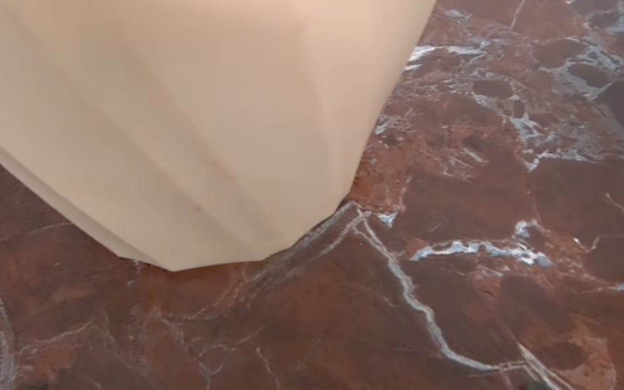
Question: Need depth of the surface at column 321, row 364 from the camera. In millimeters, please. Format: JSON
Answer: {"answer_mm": 177}

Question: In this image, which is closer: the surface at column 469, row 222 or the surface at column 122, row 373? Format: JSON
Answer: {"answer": "surface at column 122, row 373"}

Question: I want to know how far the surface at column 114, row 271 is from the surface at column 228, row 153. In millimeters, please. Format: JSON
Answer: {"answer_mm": 107}

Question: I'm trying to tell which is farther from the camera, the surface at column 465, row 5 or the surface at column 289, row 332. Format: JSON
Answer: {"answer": "surface at column 465, row 5"}

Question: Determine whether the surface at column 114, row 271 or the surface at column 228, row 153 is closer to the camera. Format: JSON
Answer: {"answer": "surface at column 228, row 153"}

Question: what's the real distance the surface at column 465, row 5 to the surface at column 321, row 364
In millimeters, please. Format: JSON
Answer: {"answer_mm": 223}

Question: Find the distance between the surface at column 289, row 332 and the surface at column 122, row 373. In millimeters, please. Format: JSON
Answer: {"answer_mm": 62}

